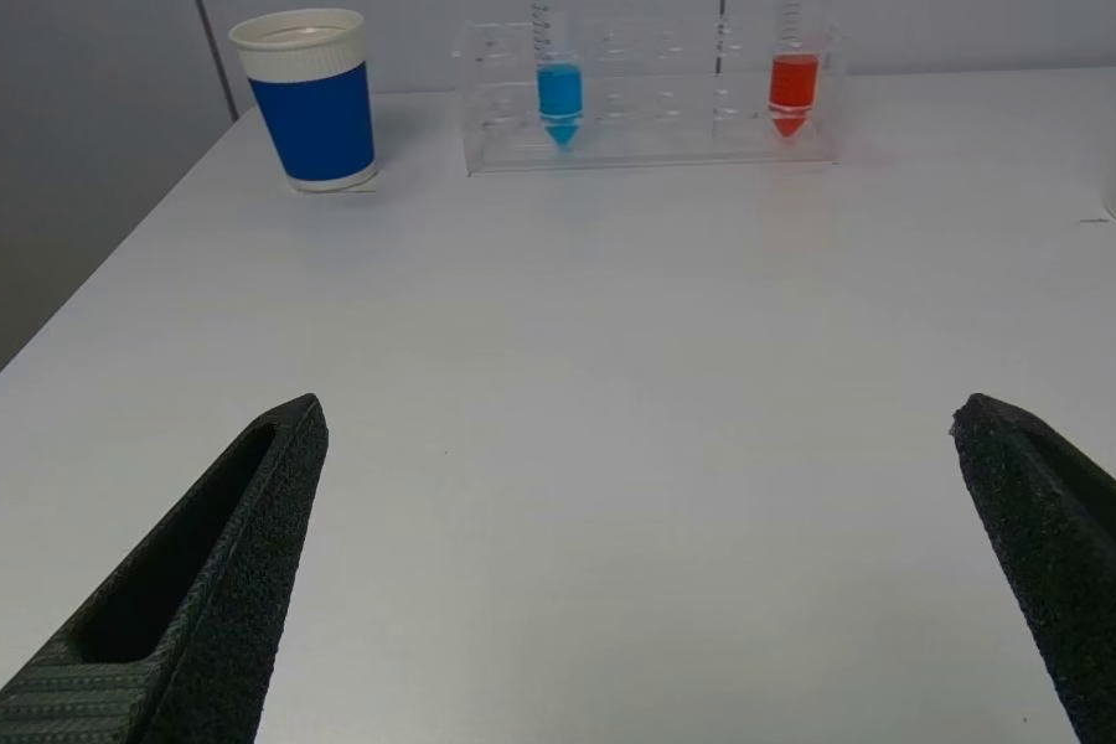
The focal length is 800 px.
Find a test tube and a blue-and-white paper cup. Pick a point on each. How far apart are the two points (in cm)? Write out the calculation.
Test tube: pixel (559, 82), depth ~ 50.4 cm
Blue-and-white paper cup: pixel (300, 47), depth ~ 45.5 cm
Difference in the image plane ~ 14.8 cm
Depth difference = 50.4 - 45.5 = 4.9 cm
Total distance = sqrt(difference in the image plane**2 + depth difference**2) = sqrt(14.8**2 + 4.9**2) = 15.6 cm
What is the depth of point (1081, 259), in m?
0.419
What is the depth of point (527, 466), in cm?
31.3
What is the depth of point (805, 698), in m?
0.234
